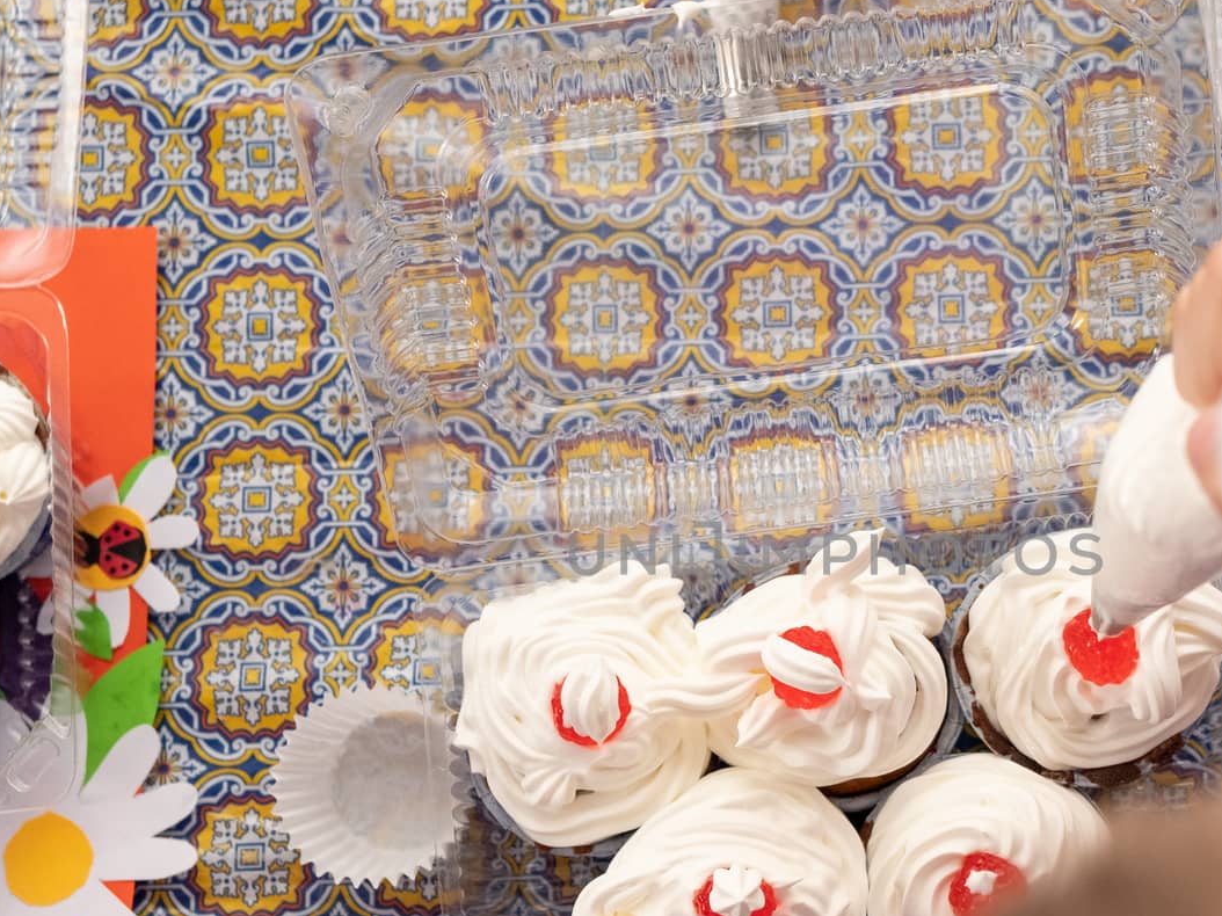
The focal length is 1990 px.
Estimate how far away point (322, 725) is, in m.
0.568
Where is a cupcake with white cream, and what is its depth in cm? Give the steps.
Pixel: (1088, 671)
Opposite edges: (954, 653), (1217, 682)
Apparent span = sqrt((1217 - 954)^2 + (682 - 653)^2) = 265 px
Physical span: about 6.7 cm
Distance = focal length * physical span / apparent span = 1990 * 6.7 / 265 = 50.3 cm
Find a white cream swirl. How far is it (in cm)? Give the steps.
Pixel: (744, 851)
Opposite edges: (574, 903), (859, 862)
Apparent span = sqrt((859 - 574)^2 + (903 - 862)^2) = 288 px
Physical span: about 7.2 cm
Distance = focal length * physical span / apparent span = 1990 * 7.2 / 288 = 49.8 cm
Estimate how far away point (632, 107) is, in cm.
57.3
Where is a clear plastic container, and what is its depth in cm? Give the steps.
Pixel: (759, 302)
Opposite edges: (404, 517), (1205, 35)
Apparent span = sqrt((1205 - 404)^2 + (517 - 35)^2) = 935 px
Physical span: about 26.6 cm
Distance = focal length * physical span / apparent span = 1990 * 26.6 / 935 = 56.6 cm
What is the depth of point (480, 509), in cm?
55.6
